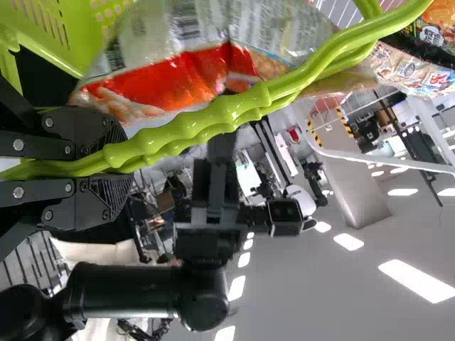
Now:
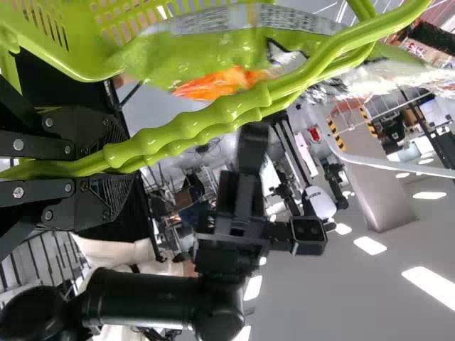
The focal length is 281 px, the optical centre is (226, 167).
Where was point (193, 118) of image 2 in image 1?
moved
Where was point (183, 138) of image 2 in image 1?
moved
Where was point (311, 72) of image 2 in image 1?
moved
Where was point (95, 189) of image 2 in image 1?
on the gripper
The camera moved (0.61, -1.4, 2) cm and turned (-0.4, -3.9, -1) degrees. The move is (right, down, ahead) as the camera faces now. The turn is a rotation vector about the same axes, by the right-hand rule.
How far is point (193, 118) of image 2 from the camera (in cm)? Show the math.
Match in image 1: it moved, so can't triangulate
Estimated depth ≈ 14.7 cm
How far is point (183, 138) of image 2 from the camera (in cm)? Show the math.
Match in image 1: it moved, so can't triangulate
Estimated depth ≈ 15.0 cm
